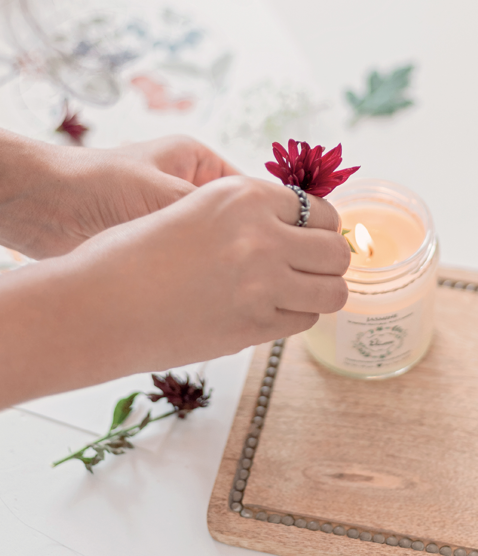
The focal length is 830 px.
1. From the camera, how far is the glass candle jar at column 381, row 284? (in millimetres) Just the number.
456
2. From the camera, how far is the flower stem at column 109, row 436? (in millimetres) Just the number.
486
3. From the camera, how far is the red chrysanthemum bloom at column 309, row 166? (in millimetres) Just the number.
404
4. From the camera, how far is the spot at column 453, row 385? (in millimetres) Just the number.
497
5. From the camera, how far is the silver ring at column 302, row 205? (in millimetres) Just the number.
399
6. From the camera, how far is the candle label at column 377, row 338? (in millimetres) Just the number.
474
